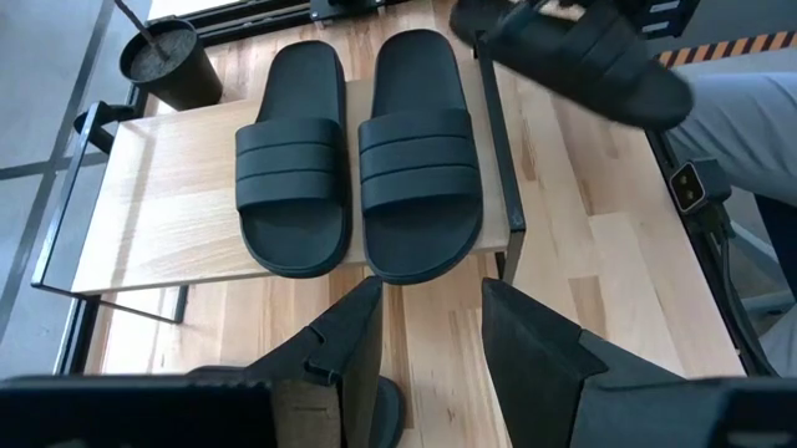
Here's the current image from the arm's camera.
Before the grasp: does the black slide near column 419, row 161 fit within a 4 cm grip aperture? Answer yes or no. no
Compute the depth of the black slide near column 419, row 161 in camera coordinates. It's roughly 295 mm from the lens.
